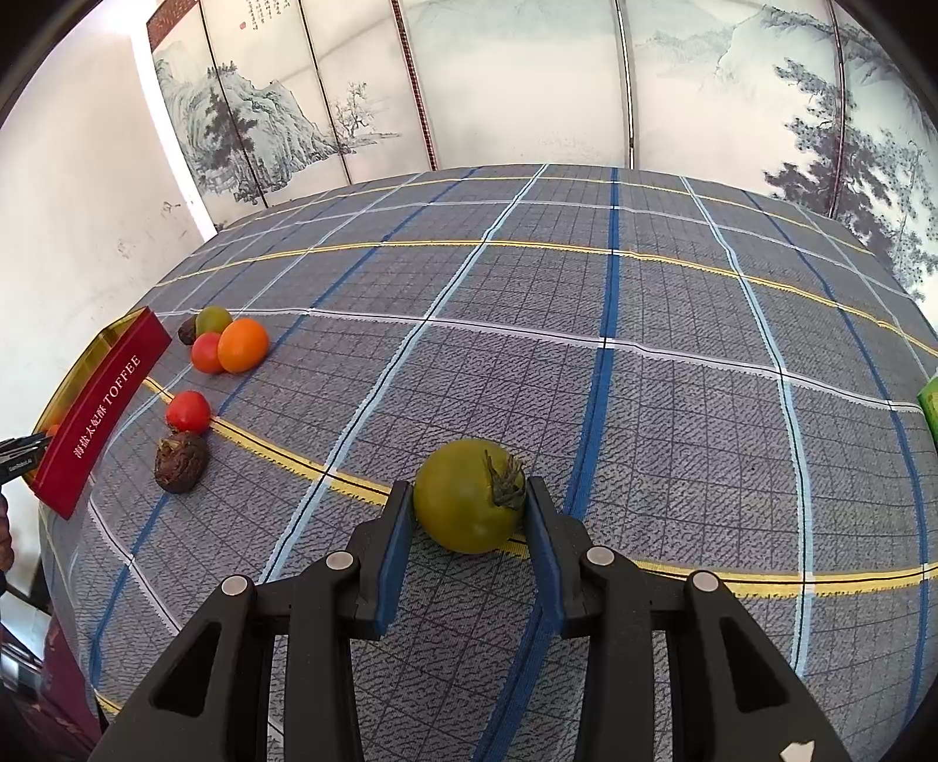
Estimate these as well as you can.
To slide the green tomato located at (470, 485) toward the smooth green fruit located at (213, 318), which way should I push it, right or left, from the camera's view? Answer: left
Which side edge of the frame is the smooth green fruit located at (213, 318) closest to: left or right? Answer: left
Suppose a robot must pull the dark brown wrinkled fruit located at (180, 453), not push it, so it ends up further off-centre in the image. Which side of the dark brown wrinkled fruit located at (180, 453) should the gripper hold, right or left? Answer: left
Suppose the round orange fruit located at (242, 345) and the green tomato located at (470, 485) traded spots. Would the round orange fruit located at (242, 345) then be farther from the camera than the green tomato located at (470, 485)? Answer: no
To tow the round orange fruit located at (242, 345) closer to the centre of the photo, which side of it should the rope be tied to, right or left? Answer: right
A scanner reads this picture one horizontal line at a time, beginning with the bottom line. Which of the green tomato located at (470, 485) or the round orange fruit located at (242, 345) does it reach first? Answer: the green tomato
